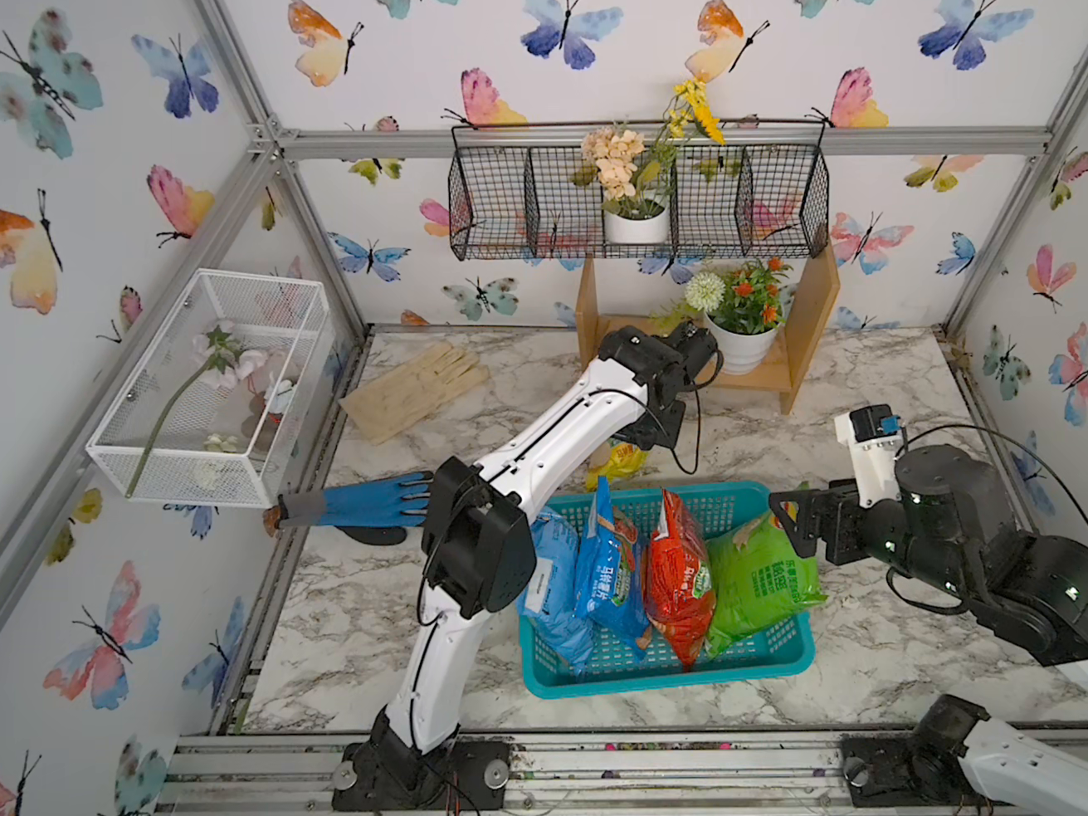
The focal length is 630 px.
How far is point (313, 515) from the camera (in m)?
0.945
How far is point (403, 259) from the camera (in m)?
1.145
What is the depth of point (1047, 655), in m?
0.454
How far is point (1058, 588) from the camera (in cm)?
44.2
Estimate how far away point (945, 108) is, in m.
0.935
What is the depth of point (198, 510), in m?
0.835
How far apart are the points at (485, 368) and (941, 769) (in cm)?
89.5
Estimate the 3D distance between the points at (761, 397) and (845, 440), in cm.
52.0
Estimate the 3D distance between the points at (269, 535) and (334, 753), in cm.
37.0
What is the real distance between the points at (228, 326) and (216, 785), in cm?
55.4
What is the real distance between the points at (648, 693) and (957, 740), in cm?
36.1
